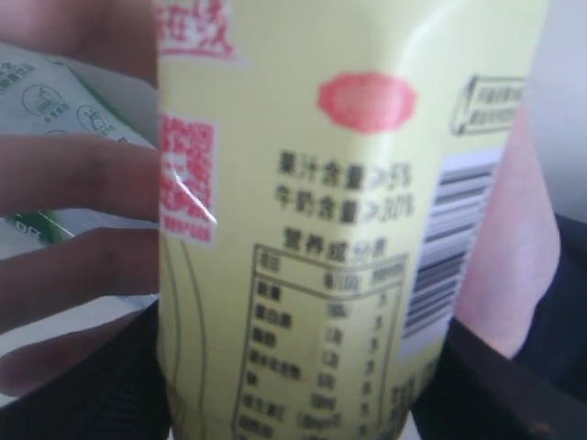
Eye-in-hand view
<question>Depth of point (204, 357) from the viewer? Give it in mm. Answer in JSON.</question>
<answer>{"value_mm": 79}</answer>
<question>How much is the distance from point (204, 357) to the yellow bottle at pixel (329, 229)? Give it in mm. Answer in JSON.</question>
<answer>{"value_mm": 34}</answer>
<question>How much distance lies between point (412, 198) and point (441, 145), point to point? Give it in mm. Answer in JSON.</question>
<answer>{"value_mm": 9}</answer>
